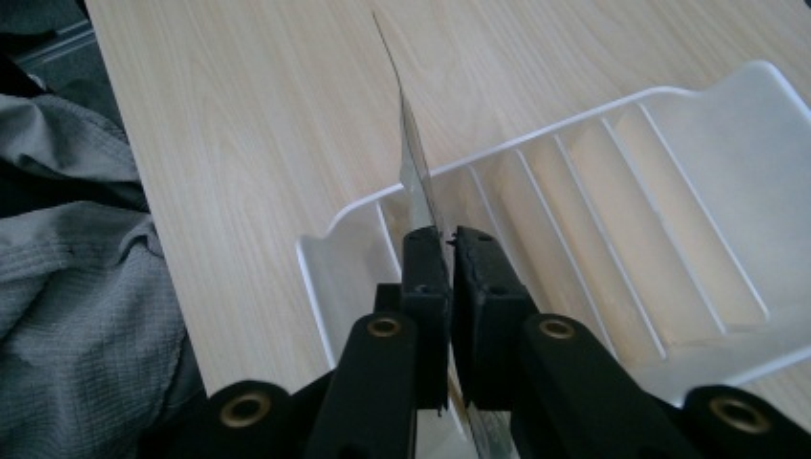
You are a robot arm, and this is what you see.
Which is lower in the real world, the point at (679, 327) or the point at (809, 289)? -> the point at (679, 327)
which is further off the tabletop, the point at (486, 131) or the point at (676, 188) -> the point at (676, 188)
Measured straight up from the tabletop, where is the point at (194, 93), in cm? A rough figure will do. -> 0 centimeters
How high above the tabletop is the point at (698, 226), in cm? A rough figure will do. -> 5 centimeters
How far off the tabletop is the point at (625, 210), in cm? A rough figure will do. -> 3 centimeters
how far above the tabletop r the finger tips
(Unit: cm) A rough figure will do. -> 16 centimeters
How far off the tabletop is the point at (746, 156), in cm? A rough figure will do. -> 6 centimeters
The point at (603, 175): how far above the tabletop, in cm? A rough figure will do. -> 3 centimeters
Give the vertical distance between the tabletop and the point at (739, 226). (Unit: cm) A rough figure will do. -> 3 centimeters
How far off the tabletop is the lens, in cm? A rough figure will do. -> 28 centimeters
